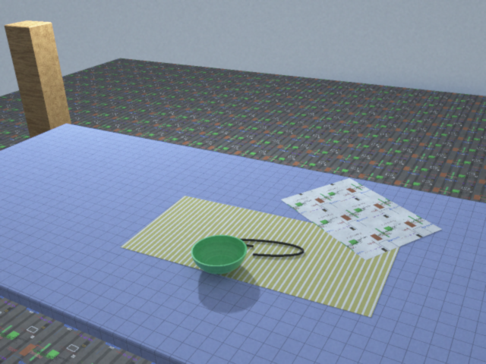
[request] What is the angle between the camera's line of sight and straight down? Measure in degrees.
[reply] 64
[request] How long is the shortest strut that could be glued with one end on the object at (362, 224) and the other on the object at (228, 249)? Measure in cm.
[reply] 20
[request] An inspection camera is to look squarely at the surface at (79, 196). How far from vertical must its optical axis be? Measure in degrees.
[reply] 0
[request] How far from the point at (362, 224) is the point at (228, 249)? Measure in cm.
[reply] 31
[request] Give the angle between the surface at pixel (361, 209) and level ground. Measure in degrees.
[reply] 0
